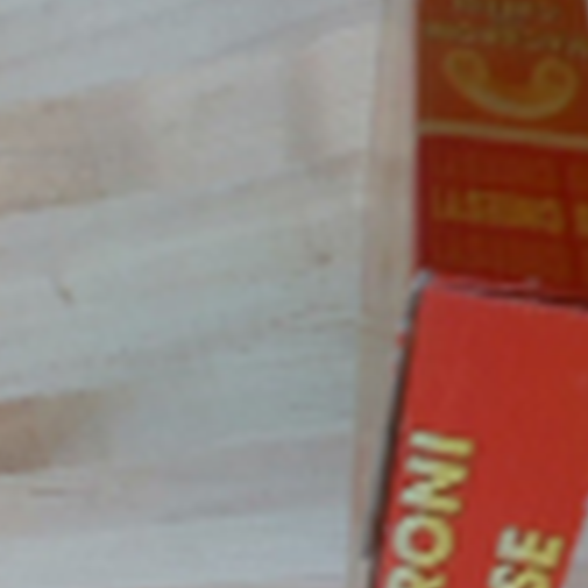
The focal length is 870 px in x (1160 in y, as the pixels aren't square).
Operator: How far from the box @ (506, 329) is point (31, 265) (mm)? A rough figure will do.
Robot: About 248 mm
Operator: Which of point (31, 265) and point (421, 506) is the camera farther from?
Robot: Point (31, 265)
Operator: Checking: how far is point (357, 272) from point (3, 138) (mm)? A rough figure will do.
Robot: About 136 mm
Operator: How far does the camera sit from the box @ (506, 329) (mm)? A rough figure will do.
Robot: About 133 mm
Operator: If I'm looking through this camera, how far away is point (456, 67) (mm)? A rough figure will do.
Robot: About 161 mm
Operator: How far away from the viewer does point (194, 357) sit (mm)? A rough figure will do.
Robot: About 360 mm
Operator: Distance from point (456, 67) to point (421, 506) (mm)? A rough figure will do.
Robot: About 59 mm
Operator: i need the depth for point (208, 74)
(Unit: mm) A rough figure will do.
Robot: About 297 mm
